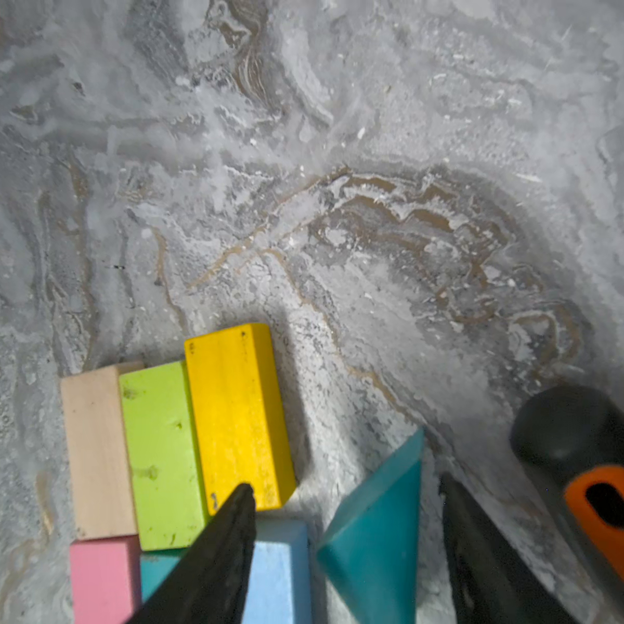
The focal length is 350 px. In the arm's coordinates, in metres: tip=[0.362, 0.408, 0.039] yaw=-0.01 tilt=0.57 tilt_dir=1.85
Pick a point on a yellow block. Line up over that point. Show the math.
Yellow block: at (229, 356)
Going straight down, the gripper lands at: (366, 466)
Offset right in the image ≈ -0.046 m
Offset up in the image ≈ 0.036 m
Image right, in the arm's axes = (cos(yaw), sin(yaw)) = (cos(-0.01), sin(-0.01)) = (1.000, -0.010)
Image up, in the arm's axes = (-sin(yaw), cos(yaw)) = (0.010, 1.000)
Move = offset right × image right + offset up × image up = -0.046 × (1.000, -0.010) + 0.036 × (0.010, 1.000) = (-0.046, 0.036) m
Target = tip + move = (0.362, 0.408) + (-0.046, 0.036) = (0.316, 0.444) m
Distance to move = √((-0.046)² + 0.036²) = 0.058 m
Already lined up (within 0.02 m)? 0.058 ≥ 0.02, so no
